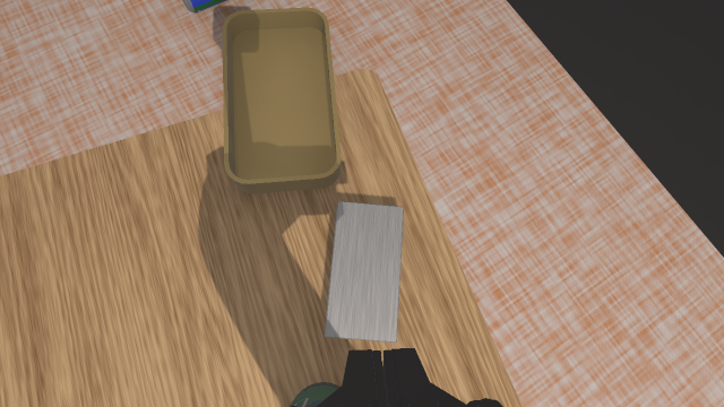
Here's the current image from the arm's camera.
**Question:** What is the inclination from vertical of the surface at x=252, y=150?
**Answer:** 90 deg

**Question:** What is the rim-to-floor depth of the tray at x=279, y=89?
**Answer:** 0.023 metres

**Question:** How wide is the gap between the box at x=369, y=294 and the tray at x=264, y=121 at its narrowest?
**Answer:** 0.022 metres

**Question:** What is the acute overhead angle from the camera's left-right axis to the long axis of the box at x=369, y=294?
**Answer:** 86 deg

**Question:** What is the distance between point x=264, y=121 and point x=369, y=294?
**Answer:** 0.185 metres

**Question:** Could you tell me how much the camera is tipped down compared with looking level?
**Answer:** 73 deg

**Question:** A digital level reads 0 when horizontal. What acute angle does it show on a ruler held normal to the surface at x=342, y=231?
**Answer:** 89 deg

